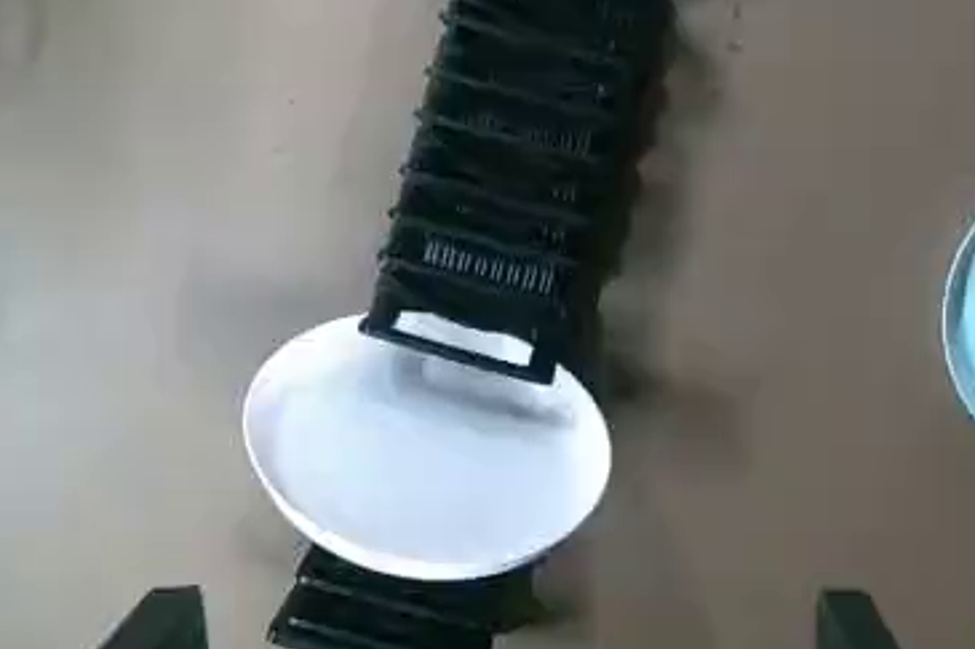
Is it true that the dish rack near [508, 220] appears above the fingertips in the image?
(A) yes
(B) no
A
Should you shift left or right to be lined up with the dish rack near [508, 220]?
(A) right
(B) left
B
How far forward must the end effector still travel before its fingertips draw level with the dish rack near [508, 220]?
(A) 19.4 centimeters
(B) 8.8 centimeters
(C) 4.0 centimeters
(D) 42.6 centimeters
D
